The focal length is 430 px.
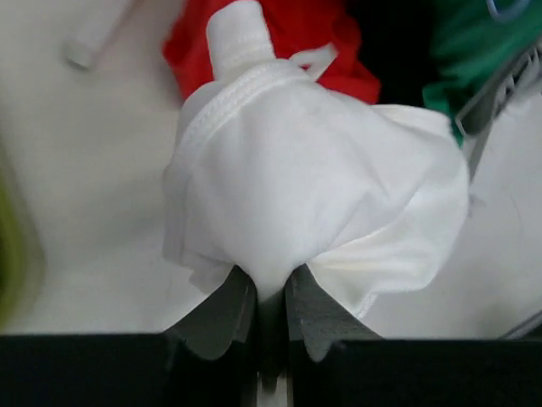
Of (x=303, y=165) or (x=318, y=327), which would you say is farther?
(x=303, y=165)

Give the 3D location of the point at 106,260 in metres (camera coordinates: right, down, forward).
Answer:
(-0.168, 0.058, 0.436)

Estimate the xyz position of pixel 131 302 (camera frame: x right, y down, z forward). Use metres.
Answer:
(-0.143, 0.101, 0.435)

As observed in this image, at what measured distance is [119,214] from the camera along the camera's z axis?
44.7 centimetres

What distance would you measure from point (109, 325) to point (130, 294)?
35mm

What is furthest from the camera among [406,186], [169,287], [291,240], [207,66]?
[169,287]

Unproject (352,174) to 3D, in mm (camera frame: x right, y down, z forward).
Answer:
(25, -9, 133)

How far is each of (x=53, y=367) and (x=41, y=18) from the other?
0.532 metres

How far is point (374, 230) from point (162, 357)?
0.408ft

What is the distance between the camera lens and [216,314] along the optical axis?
0.087 meters

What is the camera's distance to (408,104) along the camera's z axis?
18.90 inches

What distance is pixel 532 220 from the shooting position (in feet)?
1.924

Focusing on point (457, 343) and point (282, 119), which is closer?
point (457, 343)

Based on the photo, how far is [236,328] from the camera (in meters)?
0.079

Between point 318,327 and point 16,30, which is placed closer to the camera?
point 318,327

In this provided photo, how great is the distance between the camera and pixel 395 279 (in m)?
0.162

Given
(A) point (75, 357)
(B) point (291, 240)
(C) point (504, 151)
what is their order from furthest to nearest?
(C) point (504, 151)
(B) point (291, 240)
(A) point (75, 357)

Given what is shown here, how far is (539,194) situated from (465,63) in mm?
314

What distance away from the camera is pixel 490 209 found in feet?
1.871

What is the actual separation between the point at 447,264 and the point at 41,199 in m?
0.477

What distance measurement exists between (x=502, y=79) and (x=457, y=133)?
0.080 meters

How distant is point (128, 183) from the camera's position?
45.5 cm

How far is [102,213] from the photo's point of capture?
443mm
